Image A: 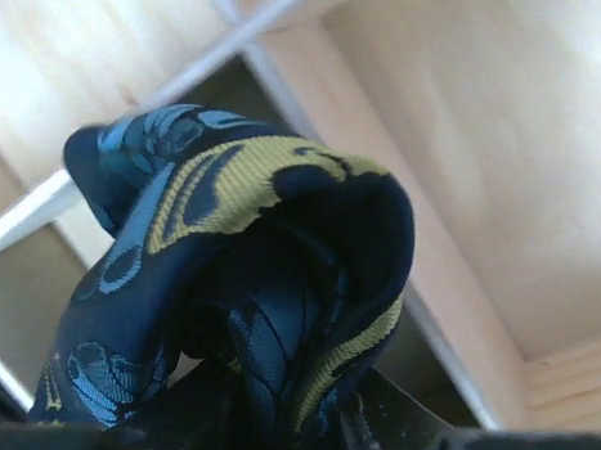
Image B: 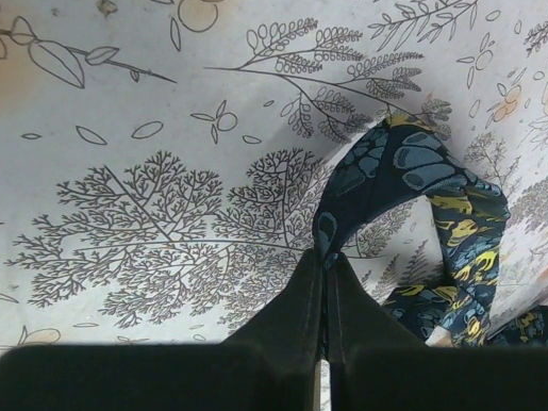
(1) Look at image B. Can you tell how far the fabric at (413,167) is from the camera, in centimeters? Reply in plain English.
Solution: Estimated at 13.4 cm.
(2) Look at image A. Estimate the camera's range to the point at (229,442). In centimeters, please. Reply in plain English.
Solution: It's 6.9 cm away.
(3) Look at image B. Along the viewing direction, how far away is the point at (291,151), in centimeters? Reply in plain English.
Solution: Its depth is about 14.1 cm.
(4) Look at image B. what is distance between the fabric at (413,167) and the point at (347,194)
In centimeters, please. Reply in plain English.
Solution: Estimated: 2.2 cm.
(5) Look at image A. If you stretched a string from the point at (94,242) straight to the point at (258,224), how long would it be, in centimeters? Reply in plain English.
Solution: Straight line: 10.5 cm.
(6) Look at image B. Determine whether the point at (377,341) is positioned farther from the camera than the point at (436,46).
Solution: no
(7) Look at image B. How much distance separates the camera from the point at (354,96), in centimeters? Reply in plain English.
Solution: About 13.6 cm from the camera.
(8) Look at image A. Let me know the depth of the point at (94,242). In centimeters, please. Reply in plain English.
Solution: Looks like 17.8 cm.
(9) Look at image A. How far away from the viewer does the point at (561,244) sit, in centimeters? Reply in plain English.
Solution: Estimated at 14.0 cm.
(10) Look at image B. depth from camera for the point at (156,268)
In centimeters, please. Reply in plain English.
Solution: Its depth is about 15.0 cm.
